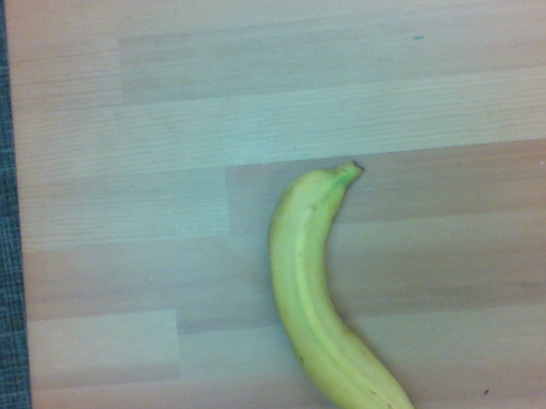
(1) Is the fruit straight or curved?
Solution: Curved
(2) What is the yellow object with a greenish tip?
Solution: A banana
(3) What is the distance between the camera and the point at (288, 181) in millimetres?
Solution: That's 441mm.
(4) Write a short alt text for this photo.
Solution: A single yellow banana lies on a light wooden surface, partly cut off by the bottom of the picture.
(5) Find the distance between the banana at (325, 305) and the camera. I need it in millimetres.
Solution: The banana at (325, 305) sits about 408mm away.
